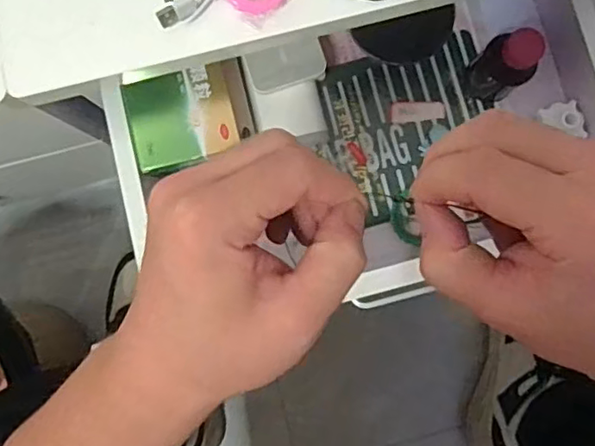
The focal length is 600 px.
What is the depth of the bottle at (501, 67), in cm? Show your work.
Edge pixels: (465, 89), (543, 37)
Physical size ~ 7.7 cm
Size in pixels = sqrt((543 - 465)**2 + (89 - 37)**2) = 94 px
Distance from the camera = focal length * physical size / size in pixels = 600 * 7.7 / 94 = 49.1 cm
